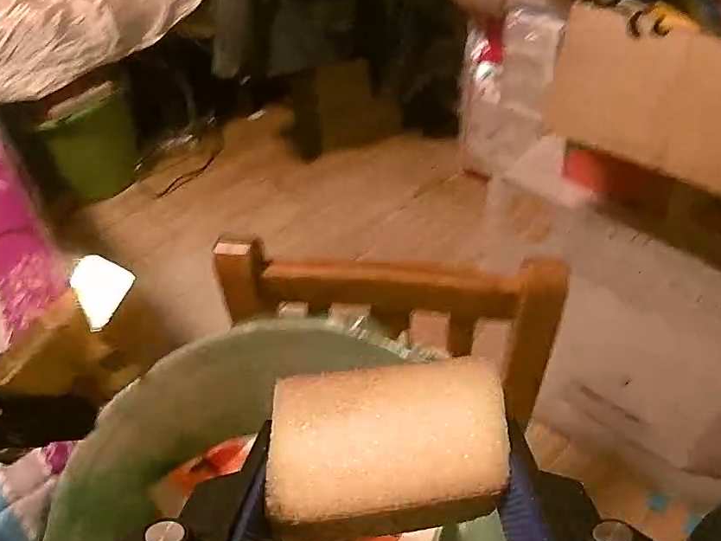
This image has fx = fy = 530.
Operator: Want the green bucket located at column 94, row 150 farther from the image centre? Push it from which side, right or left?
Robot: Right
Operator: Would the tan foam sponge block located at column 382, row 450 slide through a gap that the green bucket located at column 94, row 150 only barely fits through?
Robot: Yes
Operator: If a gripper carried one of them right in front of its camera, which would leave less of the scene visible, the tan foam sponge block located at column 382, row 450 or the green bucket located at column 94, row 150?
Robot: The green bucket
